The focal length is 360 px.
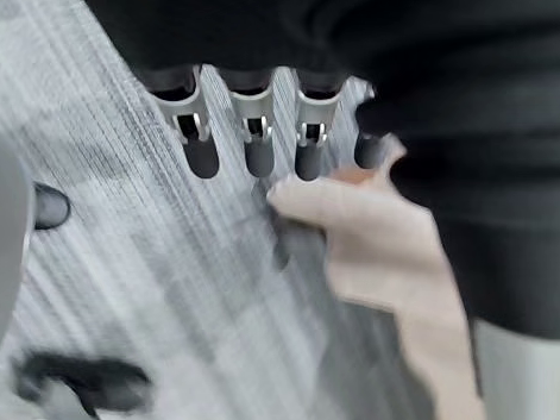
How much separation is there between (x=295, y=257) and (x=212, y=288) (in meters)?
0.17

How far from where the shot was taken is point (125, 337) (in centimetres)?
59.9

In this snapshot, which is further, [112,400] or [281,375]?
[281,375]

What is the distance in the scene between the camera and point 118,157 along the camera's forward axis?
56.2cm

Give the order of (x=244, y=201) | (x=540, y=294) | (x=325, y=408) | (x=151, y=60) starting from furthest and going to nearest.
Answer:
(x=325, y=408) → (x=244, y=201) → (x=151, y=60) → (x=540, y=294)

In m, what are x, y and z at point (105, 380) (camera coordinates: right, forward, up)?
(-0.282, 0.592, -0.275)

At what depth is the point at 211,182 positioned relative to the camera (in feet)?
2.06

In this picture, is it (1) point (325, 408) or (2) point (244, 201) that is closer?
(2) point (244, 201)

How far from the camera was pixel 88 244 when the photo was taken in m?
0.56

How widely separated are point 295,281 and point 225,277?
14.9cm

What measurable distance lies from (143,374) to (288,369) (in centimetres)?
28.8

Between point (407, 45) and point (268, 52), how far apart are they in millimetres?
34

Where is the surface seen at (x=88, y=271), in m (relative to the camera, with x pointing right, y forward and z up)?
(-0.295, 0.564, -0.095)

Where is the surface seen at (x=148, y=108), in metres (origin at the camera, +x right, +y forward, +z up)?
(-0.207, 0.568, 0.159)

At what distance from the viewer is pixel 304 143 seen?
172mm

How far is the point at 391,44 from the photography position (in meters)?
0.06

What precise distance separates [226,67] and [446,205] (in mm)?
58

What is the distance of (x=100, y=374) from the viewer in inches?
23.18

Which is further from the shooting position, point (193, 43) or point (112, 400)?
point (112, 400)

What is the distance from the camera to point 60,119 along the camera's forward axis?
1.731 feet

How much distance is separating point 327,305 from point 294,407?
0.752 feet

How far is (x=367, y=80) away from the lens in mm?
67

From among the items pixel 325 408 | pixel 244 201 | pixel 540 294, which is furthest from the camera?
pixel 325 408
